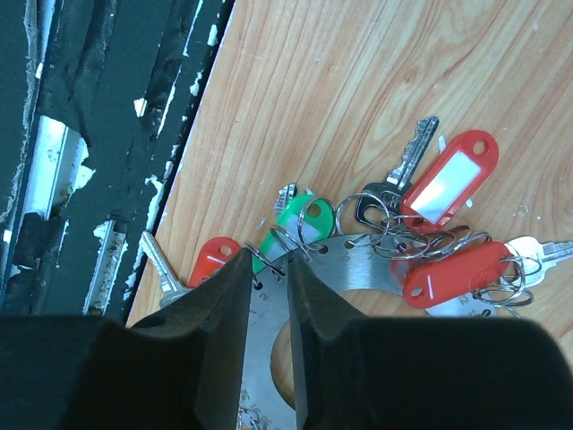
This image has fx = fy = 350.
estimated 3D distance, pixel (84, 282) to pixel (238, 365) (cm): 10.6
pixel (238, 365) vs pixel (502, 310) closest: pixel (238, 365)
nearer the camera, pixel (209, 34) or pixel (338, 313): pixel (338, 313)
